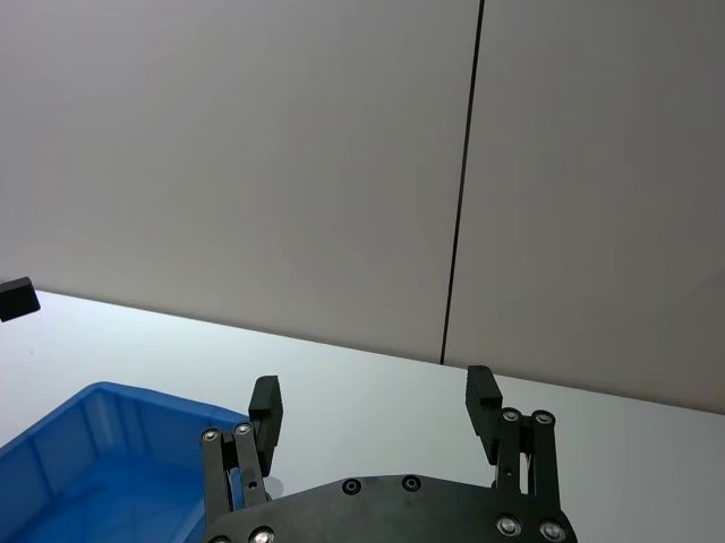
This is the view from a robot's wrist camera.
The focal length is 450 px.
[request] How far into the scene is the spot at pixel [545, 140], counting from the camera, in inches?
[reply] 17.5 in
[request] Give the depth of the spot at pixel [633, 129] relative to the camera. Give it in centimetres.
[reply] 41.8 cm
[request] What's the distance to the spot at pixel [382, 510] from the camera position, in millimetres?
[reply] 105 mm
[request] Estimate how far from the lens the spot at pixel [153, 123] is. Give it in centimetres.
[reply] 55.9 cm
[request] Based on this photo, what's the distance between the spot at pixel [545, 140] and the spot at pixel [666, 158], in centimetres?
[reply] 11.0 cm
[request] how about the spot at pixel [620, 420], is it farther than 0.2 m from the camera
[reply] yes
